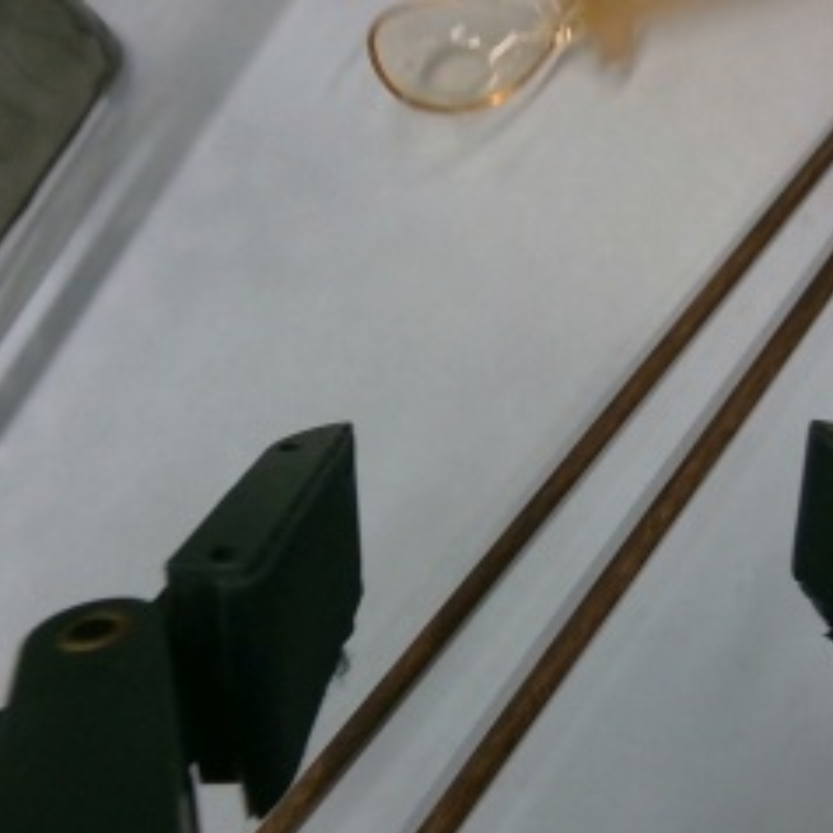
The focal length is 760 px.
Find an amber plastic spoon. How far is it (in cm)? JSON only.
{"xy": [467, 43], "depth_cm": 18.0}
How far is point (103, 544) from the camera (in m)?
0.17
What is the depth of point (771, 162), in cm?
17.6
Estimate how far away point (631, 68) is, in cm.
17.8
